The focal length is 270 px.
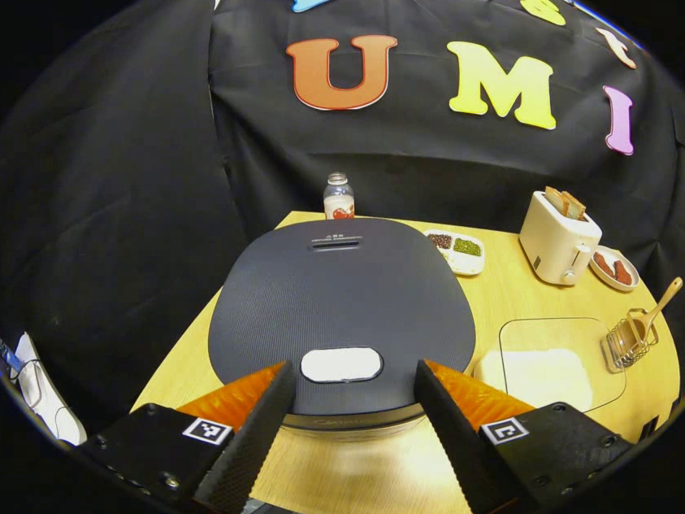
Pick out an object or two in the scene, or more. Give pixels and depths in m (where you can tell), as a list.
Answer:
- wire chopstick holder (627, 344)
- cream toaster (558, 238): 0.370 m
- small bottle (338, 197): 0.504 m
- divided white tray (459, 250): 0.538 m
- rice cooker (340, 298): 0.200 m
- wooden table (414, 468)

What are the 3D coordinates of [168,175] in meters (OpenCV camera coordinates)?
(-0.516, -0.269, 0.601)

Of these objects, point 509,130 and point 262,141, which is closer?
point 509,130

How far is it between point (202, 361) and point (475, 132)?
0.869 metres

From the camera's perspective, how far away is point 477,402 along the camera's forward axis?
87 millimetres

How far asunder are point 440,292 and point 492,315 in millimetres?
263

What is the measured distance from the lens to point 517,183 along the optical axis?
624 mm

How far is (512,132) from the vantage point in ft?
1.787

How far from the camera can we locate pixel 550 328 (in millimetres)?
321

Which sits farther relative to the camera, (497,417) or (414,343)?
(414,343)

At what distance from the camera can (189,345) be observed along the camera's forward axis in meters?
0.371

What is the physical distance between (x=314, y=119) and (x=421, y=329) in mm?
699

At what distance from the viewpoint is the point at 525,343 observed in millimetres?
308

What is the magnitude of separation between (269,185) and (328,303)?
0.721m

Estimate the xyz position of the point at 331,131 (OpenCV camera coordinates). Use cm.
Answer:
(-3.6, -39.9, 65.0)

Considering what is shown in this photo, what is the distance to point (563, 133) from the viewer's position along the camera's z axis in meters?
0.478

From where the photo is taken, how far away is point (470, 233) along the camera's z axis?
611 millimetres

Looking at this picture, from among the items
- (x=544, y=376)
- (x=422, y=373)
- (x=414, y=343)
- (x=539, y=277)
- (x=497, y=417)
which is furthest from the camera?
(x=539, y=277)
